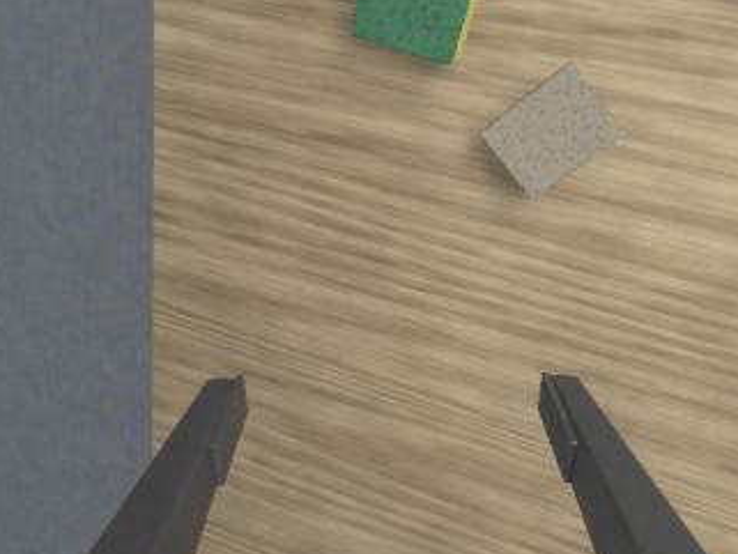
Looking from the camera, how much further away is pixel [102, 297] than the box seen at [552, 132]?
57.8 in

I want to know how far pixel [465, 336] is from the camera.
17.6 in

How far do you reckon pixel [102, 297] is from the box seen at [552, 132]?
68.5 in

What's the depth to pixel [575, 341]?
16.5 in

At what distance from the camera does pixel [594, 173] appear?
14.5 in

Pixel [129, 270] vs pixel [410, 504]: is the first one farther from the camera? Reply YES or NO.
YES

How far is pixel [465, 336] to pixel [129, 270]?
59.1 in

please estimate depth for pixel [316, 81]
16.0 in

